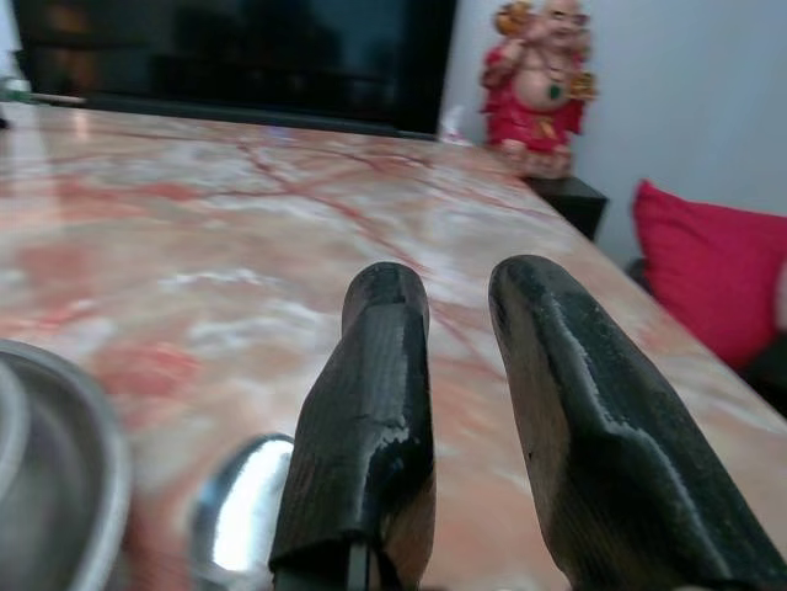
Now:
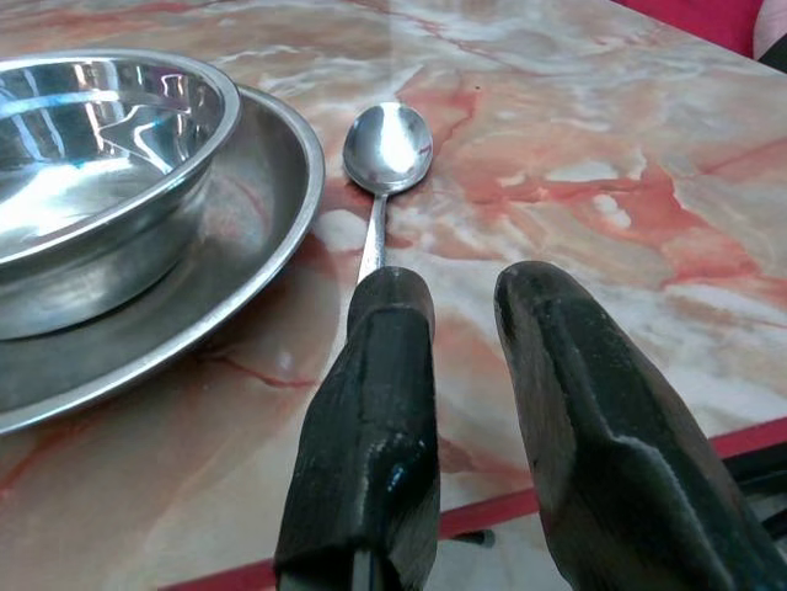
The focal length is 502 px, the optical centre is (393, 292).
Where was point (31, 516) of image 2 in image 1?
out of view
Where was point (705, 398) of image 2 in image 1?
out of view
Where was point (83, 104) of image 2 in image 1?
out of view
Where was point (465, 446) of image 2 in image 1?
out of view
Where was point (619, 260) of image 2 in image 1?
out of view
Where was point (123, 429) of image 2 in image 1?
out of view
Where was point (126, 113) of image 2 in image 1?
out of view
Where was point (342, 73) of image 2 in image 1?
[286, 329]
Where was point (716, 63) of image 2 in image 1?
[719, 402]
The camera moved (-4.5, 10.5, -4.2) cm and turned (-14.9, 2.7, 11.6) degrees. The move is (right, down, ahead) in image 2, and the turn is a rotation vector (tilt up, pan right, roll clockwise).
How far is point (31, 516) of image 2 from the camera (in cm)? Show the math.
Same point in image 1: out of view, so can't triangulate
Depth ≈ 12.1 cm
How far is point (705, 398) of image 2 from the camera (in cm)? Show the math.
Same point in image 1: out of view, so can't triangulate
Depth ≈ 14.3 cm
